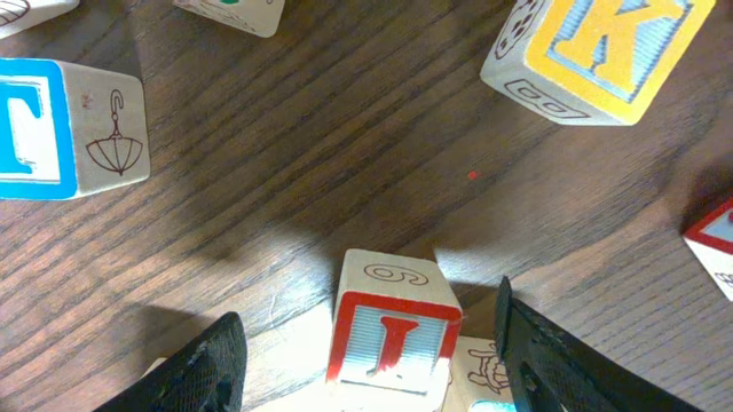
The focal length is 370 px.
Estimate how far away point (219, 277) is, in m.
0.120
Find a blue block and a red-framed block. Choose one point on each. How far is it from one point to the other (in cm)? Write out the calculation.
Blue block: at (46, 127), depth: about 8.0 cm
Red-framed block: at (389, 333), depth: about 9.1 cm
Difference in the image plane: about 8.9 cm
Depth difference = 9.1 - 8.0 = 1.1 cm
Straight-line distance = sqrt(difference in the image plane^2 + depth difference^2) = sqrt(8.9^2 + 1.1^2) = 9.0 cm
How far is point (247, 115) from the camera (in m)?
0.110
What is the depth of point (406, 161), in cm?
11.3
